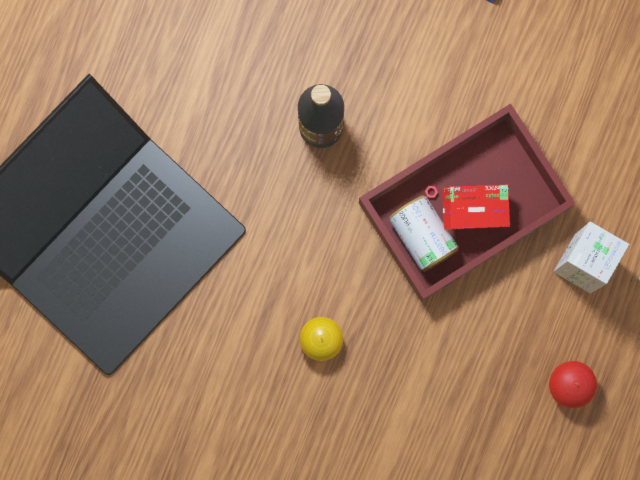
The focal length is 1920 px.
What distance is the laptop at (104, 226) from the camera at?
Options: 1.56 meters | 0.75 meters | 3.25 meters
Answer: 3.25 meters
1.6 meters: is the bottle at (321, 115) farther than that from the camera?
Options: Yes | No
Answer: Yes
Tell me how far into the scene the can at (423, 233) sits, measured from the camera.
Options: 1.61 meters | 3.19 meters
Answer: 3.19 meters
